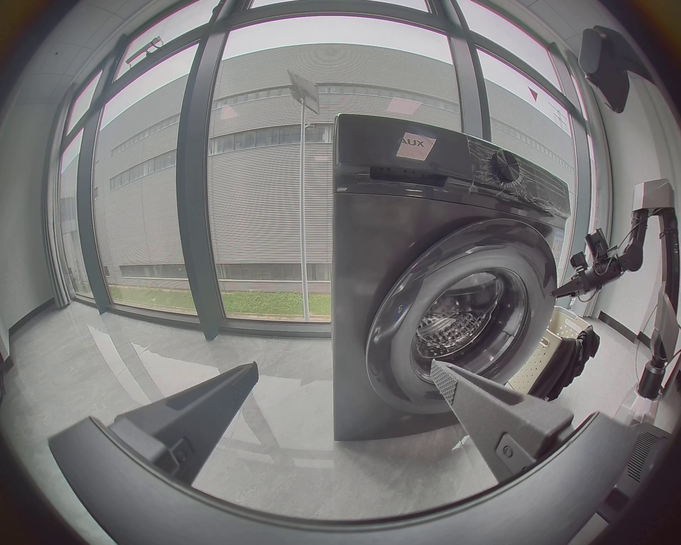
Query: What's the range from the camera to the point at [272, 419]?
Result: 53.1 cm.
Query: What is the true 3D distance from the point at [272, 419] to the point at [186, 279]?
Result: About 98.4 cm apart.
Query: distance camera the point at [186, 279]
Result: 96.5 cm.
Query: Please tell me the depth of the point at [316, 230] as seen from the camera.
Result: Somewhere near 90.2 cm.
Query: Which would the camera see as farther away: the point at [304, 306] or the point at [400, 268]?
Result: It's the point at [304, 306].
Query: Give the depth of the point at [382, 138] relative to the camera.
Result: Around 21.8 cm.
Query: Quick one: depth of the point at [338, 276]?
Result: It's roughly 28.4 cm from the lens.
